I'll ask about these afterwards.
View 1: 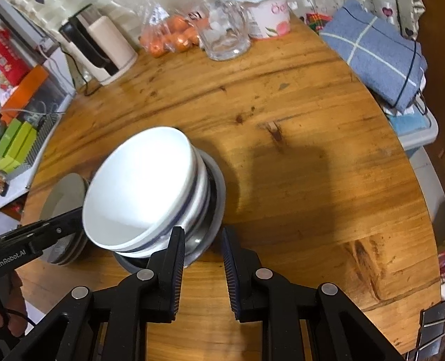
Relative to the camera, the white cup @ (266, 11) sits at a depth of 27.2 cm.
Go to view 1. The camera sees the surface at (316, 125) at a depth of 21.1 cm.
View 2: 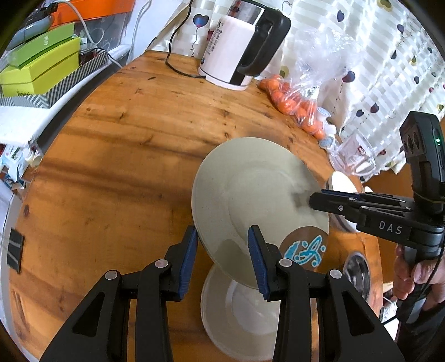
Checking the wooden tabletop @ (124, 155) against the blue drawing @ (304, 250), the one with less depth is the blue drawing.
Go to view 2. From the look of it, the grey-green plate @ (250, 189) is 16.0 cm from the camera.
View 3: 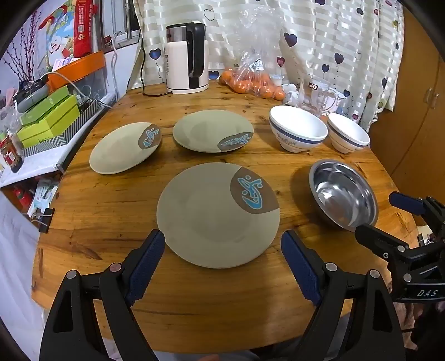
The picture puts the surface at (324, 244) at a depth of 18.4 cm.
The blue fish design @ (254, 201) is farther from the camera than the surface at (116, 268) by 15.3 cm.
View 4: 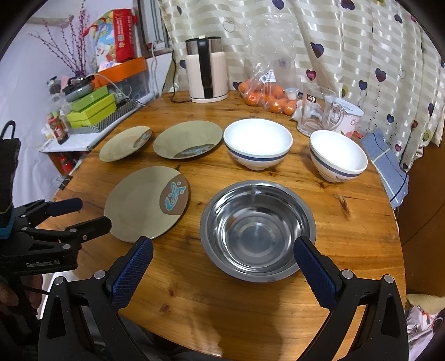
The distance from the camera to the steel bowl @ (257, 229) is 21.2 cm.
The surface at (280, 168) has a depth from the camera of 29.1 cm.
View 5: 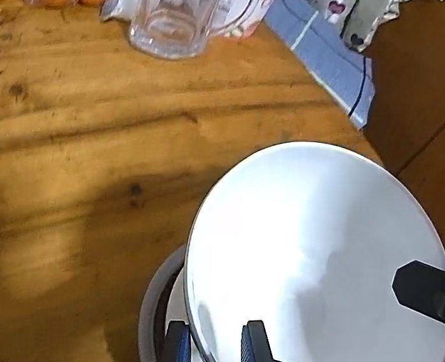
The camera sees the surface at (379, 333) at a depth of 15.1 cm.
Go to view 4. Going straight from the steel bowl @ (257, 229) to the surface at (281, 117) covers 35.8 cm.
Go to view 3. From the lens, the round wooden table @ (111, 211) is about 20.6 cm away.
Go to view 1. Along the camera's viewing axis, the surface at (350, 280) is 13.4 cm out.
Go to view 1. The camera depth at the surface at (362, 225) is 15.0 cm.
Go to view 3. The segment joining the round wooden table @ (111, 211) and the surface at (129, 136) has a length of 17.1 cm.
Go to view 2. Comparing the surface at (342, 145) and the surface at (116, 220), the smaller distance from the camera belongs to the surface at (116, 220).
